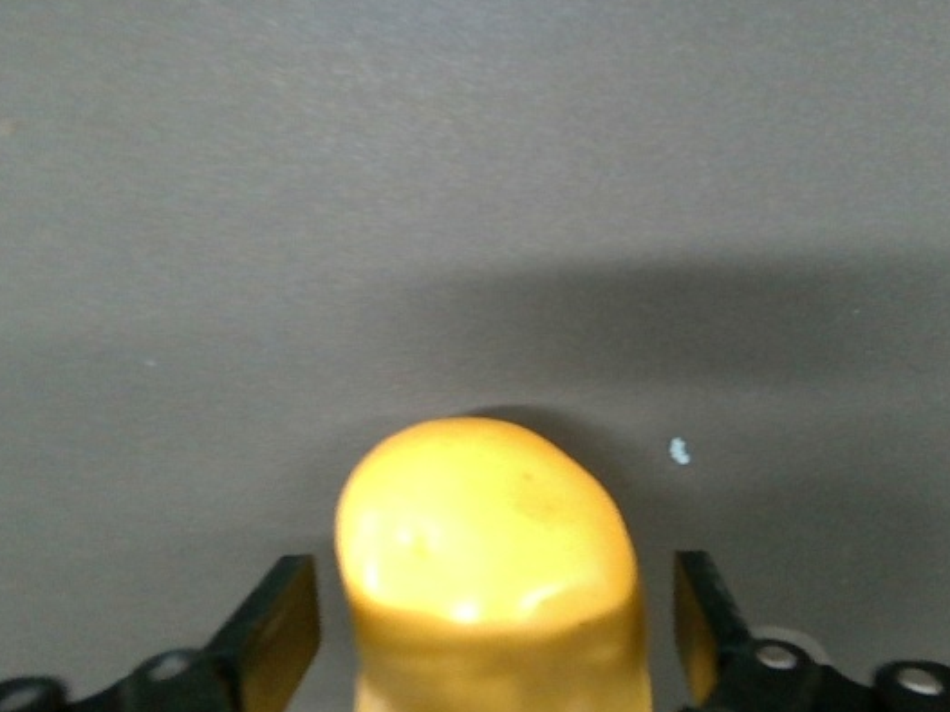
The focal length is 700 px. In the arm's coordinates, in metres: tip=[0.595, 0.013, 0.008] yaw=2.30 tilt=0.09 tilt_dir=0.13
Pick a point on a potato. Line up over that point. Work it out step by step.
Potato: pixel (492, 577)
Going straight down, the gripper lands at: (498, 606)
Error right in the picture ≈ 0.004 m
Error up in the picture ≈ 0.027 m
Picture right, in the arm's axes = (cos(yaw), sin(yaw)) = (cos(2.30), sin(2.30)) = (-0.666, 0.746)
Picture up, in the arm's axes = (-sin(yaw), cos(yaw)) = (-0.746, -0.666)
Move = error right × picture right + error up × picture up = 0.004 × (-0.666, 0.746) + 0.027 × (-0.746, -0.666) = (-0.023, -0.015) m
New position = tip + move = (0.595, 0.013) + (-0.023, -0.015) = (0.572, -0.002) m
Distance to move = √((-0.023)² + (-0.015)²) = 0.027 m
Lined up to begin with (within 0.02 m)? 0.027 ≥ 0.02, so no
